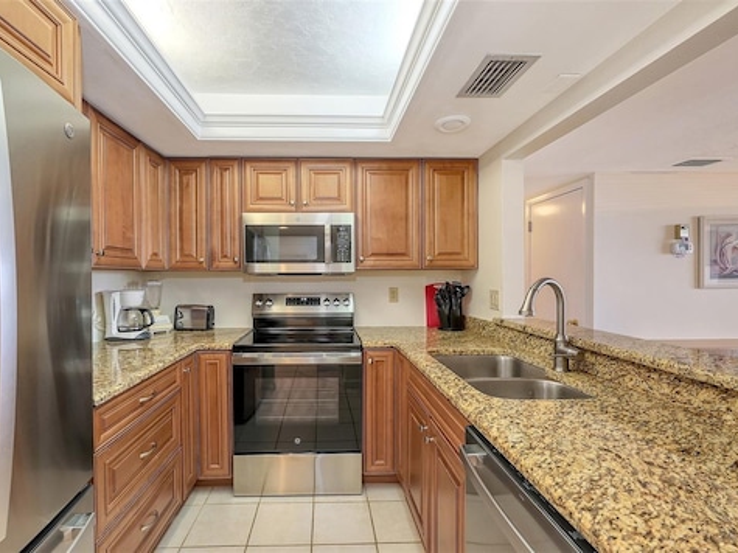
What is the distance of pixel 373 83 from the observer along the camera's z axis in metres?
2.21

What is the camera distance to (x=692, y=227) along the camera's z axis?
403 centimetres

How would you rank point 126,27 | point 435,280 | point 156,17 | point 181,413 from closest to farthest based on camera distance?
point 126,27, point 156,17, point 181,413, point 435,280

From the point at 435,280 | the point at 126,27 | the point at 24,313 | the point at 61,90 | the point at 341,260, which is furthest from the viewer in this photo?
the point at 435,280

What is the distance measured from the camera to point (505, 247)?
245cm

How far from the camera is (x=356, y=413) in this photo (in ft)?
7.49

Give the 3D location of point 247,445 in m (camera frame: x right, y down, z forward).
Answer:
(-0.72, 0.99, 2.20)

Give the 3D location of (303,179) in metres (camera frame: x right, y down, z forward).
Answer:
(-0.46, -0.66, 2.60)

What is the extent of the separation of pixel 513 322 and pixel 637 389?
877 mm

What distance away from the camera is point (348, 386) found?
2277 millimetres

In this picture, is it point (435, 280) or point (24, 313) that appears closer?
point (24, 313)

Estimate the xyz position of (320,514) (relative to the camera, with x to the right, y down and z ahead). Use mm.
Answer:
(-271, 1289, 2065)

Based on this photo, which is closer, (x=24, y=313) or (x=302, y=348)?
(x=24, y=313)

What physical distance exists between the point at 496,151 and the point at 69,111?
7.38ft

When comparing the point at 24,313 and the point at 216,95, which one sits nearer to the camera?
the point at 24,313

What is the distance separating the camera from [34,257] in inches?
29.9

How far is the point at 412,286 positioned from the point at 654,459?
2152mm

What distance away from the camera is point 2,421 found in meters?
0.61

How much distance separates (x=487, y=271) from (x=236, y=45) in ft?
6.44

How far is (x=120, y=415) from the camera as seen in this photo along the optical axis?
135 cm

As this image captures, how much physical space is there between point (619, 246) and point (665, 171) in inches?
31.9

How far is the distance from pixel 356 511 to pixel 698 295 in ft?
12.8

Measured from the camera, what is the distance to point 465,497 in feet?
4.10
